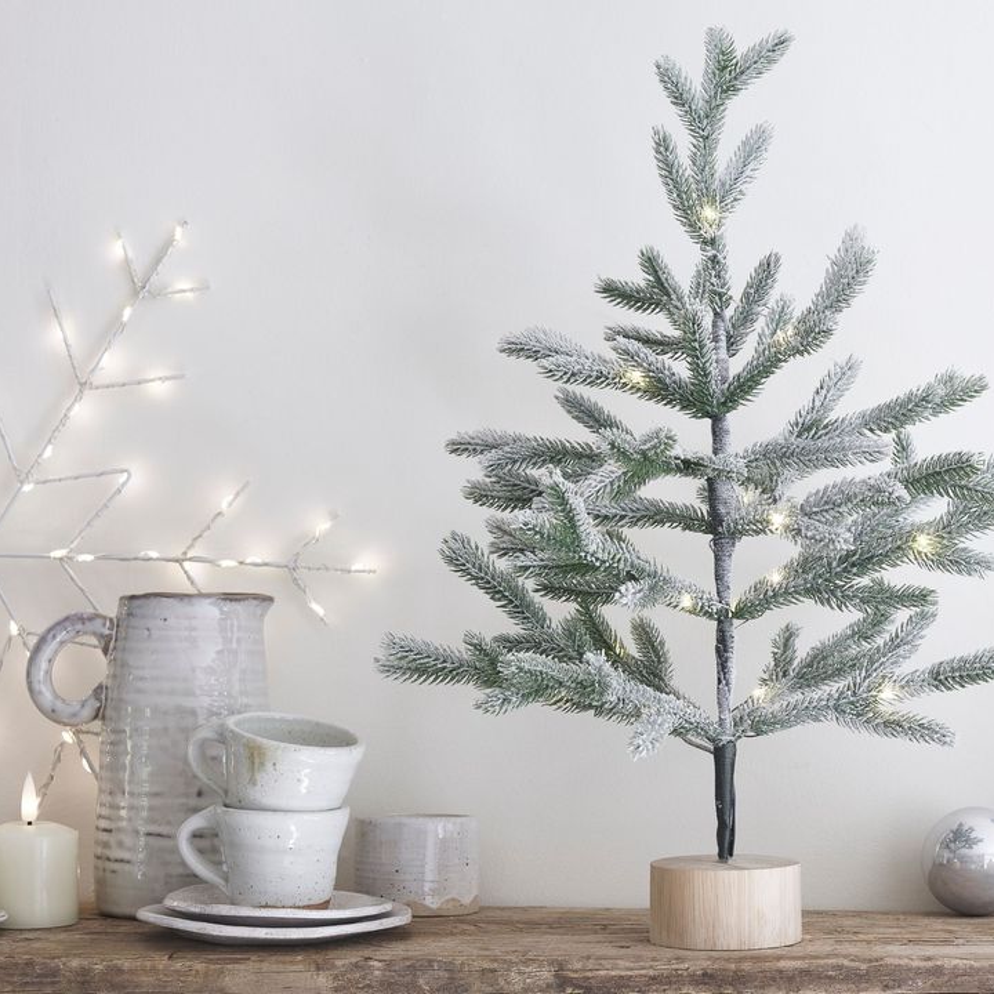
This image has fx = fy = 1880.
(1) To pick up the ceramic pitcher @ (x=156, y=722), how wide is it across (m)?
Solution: 0.17
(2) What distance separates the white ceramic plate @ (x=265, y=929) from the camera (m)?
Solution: 1.19
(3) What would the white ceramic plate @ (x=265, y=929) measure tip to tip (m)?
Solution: 0.17
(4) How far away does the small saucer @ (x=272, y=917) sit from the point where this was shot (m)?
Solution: 1.19
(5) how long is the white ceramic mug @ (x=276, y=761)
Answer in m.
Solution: 0.11
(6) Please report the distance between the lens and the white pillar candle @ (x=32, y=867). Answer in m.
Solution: 1.27
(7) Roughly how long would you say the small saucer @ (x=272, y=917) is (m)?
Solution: 0.15
